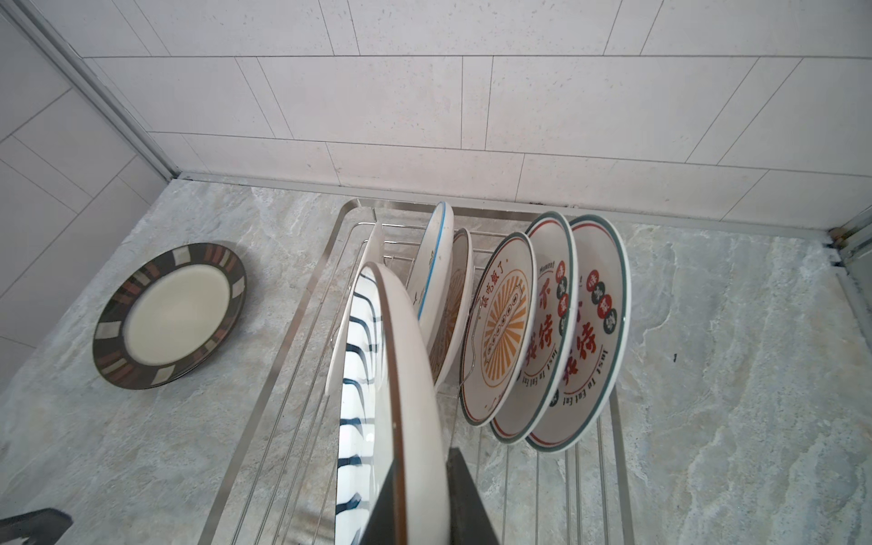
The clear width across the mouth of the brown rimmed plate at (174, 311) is 8 in.
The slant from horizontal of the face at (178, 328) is 1°.
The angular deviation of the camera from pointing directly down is 34°.
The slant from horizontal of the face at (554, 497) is 2°.
